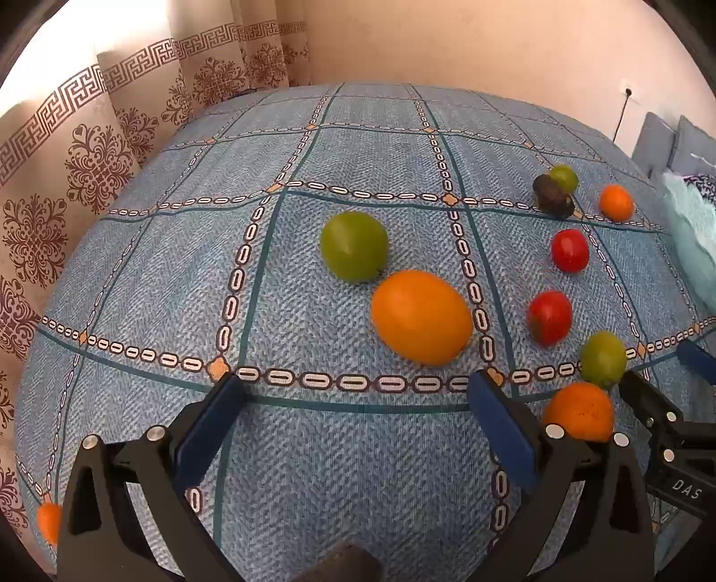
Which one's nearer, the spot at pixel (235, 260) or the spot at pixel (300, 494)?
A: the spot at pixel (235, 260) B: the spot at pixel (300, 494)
B
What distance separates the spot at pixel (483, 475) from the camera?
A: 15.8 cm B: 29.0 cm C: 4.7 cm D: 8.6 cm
D
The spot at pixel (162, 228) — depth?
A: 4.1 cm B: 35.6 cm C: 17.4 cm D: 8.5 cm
C
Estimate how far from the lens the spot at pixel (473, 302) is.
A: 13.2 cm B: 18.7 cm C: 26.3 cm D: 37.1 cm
A
